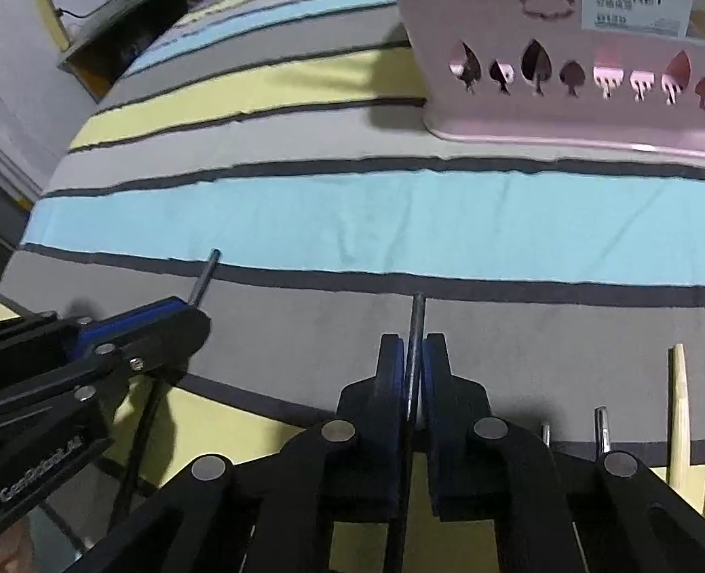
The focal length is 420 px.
Q1. Find out if the point at [691, 229] is farther than 0.06 meters from the camera
Reply YES or NO.
A1. YES

Q2. Which is nearer in depth, the point at [371, 86] or the point at [173, 432]?
A2. point at [173, 432]

Q3. Say the depth of the pink utensil basket at [574, 12]. (Unit: m)
A3. 0.098

Q4. What's the camera depth reading for the dark chopstick at [416, 324] in m?
A4. 0.136

Q5. From this vantage point, how far off is the point at [494, 287] in m?
A5. 0.131

Q6. Can you tell how far the point at [623, 223] is from the camera in m?
A6. 0.121

Q7. Based on this photo, what's the distance between the dark chopstick at [416, 324] and the pink utensil basket at [574, 12] in m?
A7. 0.117

